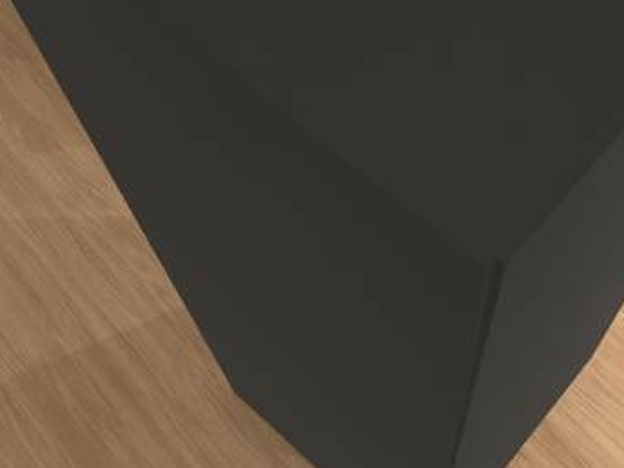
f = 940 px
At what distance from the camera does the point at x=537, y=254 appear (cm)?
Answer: Somewhere near 24.2 cm.
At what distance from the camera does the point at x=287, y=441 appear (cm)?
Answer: Somewhere near 86.3 cm.
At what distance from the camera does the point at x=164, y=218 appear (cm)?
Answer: Somewhere near 48.1 cm.
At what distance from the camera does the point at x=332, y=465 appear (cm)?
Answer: Somewhere near 73.9 cm.
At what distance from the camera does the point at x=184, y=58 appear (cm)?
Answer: Somewhere near 26.6 cm.
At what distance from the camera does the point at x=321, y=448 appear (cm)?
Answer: Somewhere near 71.3 cm.
